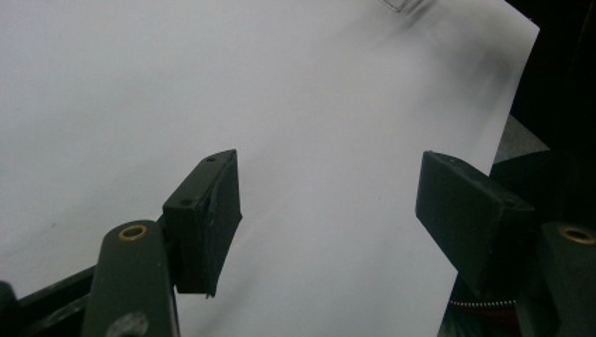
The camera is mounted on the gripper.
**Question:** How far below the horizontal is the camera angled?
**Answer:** 56 degrees

